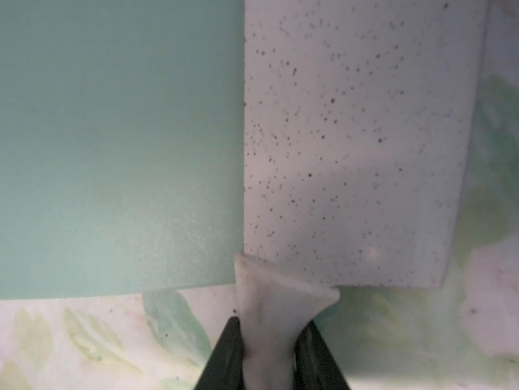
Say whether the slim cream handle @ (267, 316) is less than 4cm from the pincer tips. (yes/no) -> yes
